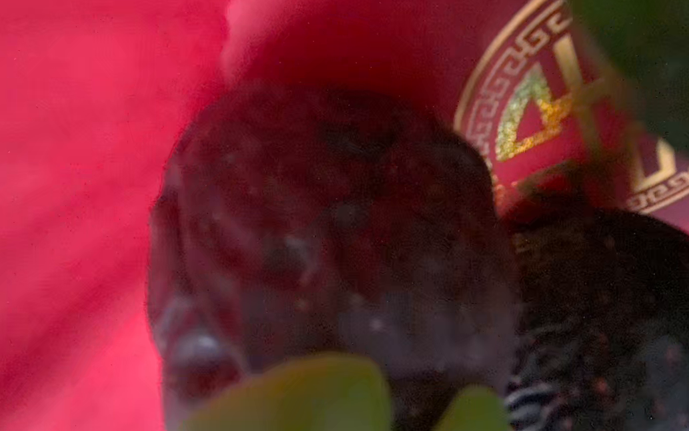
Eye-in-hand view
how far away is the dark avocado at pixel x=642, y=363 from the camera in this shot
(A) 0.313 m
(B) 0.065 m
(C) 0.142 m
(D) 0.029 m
(B)
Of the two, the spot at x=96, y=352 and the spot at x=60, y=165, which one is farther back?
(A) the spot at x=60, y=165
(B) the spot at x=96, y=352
(B)
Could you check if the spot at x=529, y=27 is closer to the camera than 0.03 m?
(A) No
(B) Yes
(A)
